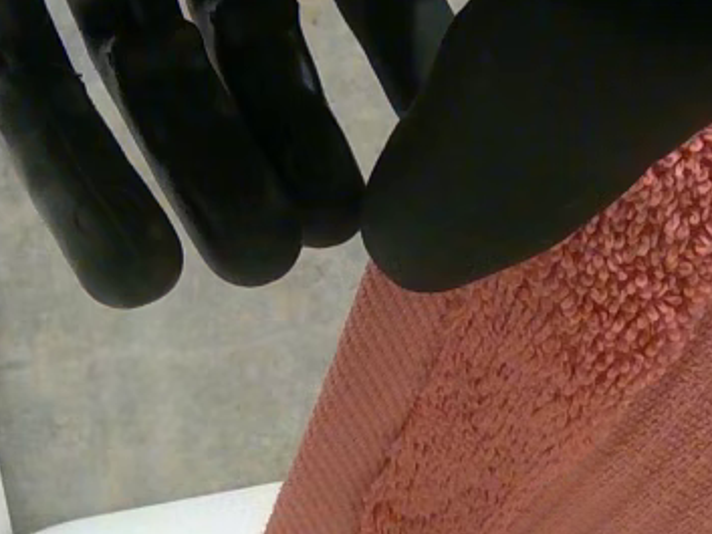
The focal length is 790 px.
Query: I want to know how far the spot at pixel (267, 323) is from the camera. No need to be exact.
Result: 66 centimetres.
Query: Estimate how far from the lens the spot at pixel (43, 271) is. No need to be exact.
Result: 65 centimetres.
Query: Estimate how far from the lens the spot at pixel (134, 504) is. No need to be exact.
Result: 65 centimetres.
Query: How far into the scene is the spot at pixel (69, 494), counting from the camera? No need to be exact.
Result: 65 centimetres.
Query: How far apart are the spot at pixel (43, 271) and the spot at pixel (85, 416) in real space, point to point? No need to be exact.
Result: 13 centimetres.
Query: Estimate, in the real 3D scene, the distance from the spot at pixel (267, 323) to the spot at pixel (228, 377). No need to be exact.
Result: 6 centimetres.
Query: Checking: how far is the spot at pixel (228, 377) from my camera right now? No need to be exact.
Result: 66 centimetres.
